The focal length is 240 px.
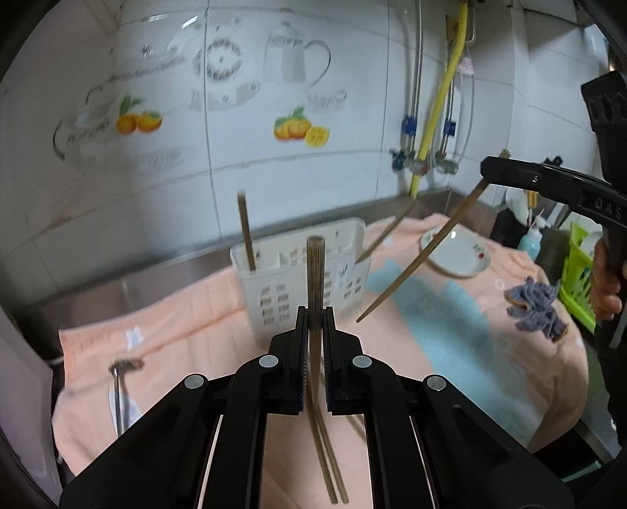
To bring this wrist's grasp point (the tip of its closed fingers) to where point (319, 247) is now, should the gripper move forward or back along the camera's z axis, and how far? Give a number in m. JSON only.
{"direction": "back", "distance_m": 0.029}

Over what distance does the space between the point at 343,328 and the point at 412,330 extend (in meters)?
0.116

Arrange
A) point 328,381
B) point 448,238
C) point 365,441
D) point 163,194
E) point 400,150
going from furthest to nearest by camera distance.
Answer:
point 448,238, point 400,150, point 163,194, point 365,441, point 328,381

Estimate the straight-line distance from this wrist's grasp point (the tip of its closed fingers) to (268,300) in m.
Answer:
0.170

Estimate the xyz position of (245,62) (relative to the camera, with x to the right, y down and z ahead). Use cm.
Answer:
(-9.6, -26.0, 24.1)

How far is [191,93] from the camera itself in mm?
231

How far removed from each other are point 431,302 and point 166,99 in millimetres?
538

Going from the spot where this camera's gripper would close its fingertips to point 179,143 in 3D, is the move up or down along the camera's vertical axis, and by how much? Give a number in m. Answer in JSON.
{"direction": "up", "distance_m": 0.181}

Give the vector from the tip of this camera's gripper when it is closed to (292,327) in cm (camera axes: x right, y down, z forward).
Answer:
(-3.3, 7.3, 20.7)

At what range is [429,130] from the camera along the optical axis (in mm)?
450

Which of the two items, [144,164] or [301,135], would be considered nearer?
[144,164]

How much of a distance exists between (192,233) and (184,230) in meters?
0.013

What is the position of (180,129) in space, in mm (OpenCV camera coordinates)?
(-178, -162, 250)

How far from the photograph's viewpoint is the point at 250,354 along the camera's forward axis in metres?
0.320

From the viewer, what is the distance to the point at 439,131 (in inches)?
18.46

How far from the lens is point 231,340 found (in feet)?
1.101

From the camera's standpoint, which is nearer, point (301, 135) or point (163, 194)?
point (163, 194)

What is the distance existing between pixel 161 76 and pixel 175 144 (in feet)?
0.332

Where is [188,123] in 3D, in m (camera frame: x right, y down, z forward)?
(-0.167, -0.171, 0.252)

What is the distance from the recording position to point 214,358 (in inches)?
12.03

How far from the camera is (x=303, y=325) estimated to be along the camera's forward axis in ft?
0.349

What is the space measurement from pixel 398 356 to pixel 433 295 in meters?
0.168

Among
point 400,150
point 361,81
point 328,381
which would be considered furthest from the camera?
point 400,150

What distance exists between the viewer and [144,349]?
28.2 cm

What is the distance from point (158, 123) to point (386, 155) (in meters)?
0.425

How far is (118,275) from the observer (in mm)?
274

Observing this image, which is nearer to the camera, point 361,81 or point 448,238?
point 361,81
